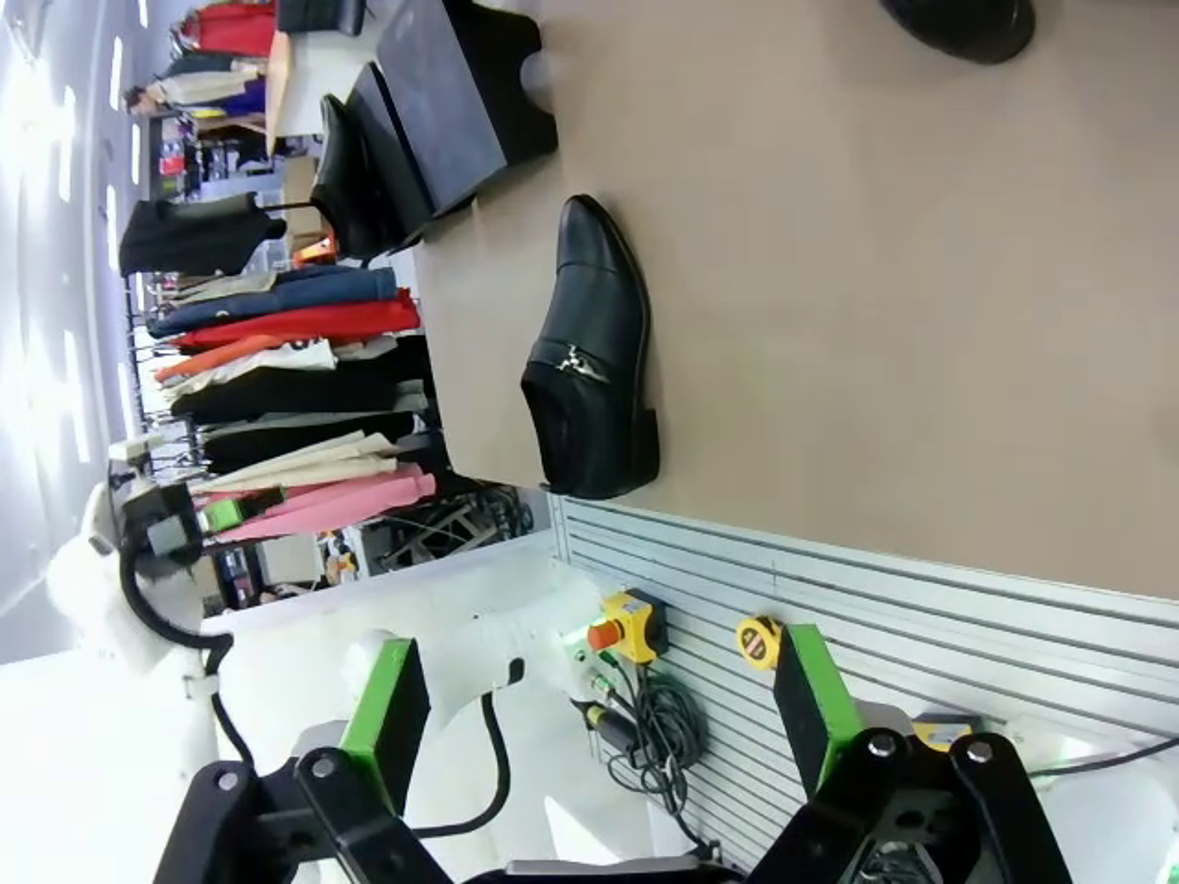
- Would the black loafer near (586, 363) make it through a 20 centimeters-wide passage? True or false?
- True.
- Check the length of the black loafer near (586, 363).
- around 26.8 centimeters
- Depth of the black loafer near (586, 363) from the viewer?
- The black loafer near (586, 363) sits about 55.1 centimeters away.
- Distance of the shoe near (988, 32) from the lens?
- Around 22.7 centimeters.
